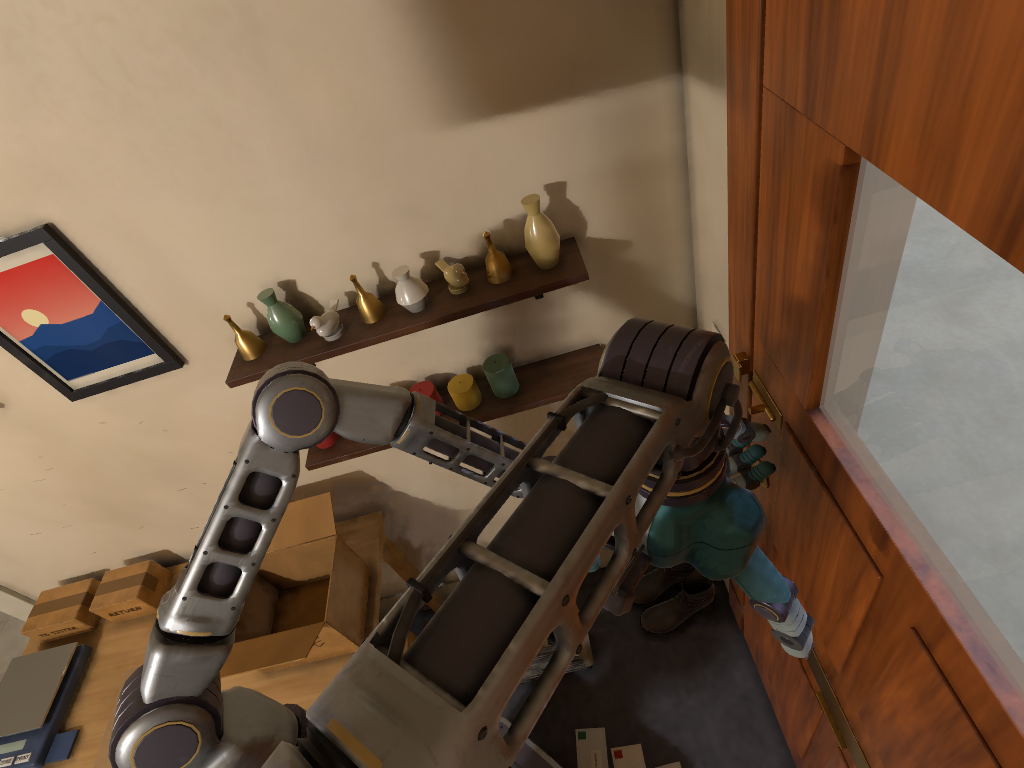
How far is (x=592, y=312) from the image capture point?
4.405ft

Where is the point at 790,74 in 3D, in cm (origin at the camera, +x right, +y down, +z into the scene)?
(29.4, -32.7, 58.7)

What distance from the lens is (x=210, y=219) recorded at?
3.541 feet

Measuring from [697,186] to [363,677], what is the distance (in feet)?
3.54

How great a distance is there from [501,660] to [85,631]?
2165mm

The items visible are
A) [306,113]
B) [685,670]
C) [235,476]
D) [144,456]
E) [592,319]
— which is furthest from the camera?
[685,670]

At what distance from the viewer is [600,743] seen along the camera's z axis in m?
1.84

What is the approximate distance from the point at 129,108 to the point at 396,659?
1075mm

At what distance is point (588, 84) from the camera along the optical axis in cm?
98.4

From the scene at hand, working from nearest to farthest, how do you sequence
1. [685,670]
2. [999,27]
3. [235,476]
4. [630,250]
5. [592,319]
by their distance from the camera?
[999,27] → [235,476] → [630,250] → [592,319] → [685,670]

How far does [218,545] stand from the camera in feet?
2.44

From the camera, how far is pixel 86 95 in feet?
2.99

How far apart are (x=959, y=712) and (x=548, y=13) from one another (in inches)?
42.87

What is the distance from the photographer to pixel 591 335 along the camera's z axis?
1393mm

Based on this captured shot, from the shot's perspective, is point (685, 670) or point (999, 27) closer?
point (999, 27)

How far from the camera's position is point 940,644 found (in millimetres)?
613

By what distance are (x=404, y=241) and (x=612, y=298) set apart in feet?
1.64

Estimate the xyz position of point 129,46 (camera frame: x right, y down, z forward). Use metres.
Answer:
(-0.600, -0.530, 0.872)

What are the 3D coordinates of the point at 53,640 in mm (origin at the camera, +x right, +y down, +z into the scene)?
(-1487, 832, 1802)

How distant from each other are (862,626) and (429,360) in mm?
1013

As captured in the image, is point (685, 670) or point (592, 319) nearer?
point (592, 319)

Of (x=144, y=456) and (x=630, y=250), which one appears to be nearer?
(x=630, y=250)

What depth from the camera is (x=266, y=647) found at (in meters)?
1.31
